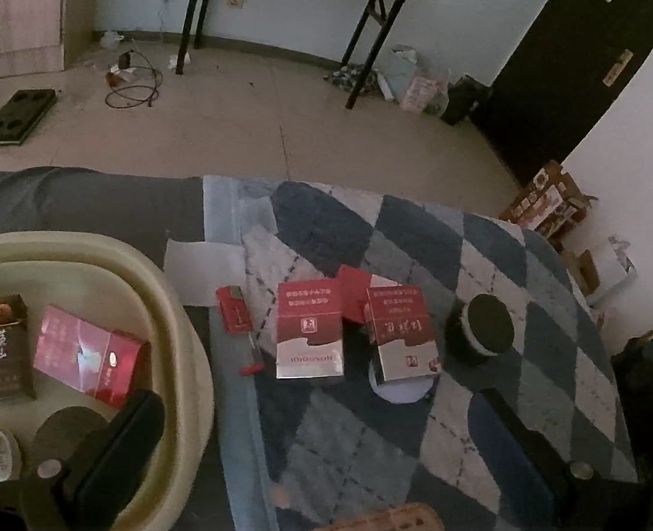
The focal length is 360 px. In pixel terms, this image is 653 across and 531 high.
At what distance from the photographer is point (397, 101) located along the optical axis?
1923 millimetres

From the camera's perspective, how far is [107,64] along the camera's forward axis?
4.097ft

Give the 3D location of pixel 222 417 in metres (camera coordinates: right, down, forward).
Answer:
(-0.080, 0.117, 0.251)

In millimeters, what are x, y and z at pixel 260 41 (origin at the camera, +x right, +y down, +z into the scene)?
(-352, -1254, 1698)

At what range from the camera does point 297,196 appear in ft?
1.328

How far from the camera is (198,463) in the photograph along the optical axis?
206 mm

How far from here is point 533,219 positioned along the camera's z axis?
1401 mm

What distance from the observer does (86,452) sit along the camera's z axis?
64 millimetres

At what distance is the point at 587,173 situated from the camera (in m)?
1.466

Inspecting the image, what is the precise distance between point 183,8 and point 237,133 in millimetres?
964

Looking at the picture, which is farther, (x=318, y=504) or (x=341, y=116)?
(x=341, y=116)

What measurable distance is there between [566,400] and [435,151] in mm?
1582

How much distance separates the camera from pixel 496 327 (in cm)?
36.1

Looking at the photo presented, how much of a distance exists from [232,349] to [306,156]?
1.132 meters

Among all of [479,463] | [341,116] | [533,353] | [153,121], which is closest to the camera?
[479,463]

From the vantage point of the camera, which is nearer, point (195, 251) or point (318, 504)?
point (318, 504)

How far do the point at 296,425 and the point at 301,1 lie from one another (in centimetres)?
199.5

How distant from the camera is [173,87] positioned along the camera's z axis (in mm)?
1288

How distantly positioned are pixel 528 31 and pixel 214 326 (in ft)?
8.506

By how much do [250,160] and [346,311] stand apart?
98.2cm

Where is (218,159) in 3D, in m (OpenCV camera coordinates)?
(-0.355, -0.357, 1.124)

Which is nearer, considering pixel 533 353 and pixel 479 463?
pixel 479 463

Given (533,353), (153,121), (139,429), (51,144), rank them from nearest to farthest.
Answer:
(139,429) < (533,353) < (51,144) < (153,121)
